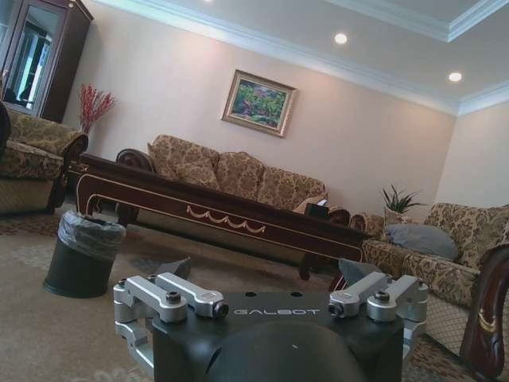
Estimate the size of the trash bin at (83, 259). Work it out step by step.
Physical size ≈ 28.8 cm
Edge pixels: (73, 297), (95, 219)
Size in pixels = √((95 - 73)² + (297 - 219)²) = 81 px
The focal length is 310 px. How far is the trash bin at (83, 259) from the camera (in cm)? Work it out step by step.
Distance from the camera = focal length × physical size / size in pixels = 310 × 28.8 / 81 = 110.2 cm
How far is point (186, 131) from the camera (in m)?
3.79
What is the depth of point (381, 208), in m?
3.98
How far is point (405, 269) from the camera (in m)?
1.99
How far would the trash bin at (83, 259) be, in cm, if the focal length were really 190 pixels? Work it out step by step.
Distance from the camera = focal length × physical size / size in pixels = 190 × 28.8 / 81 = 67.6 cm
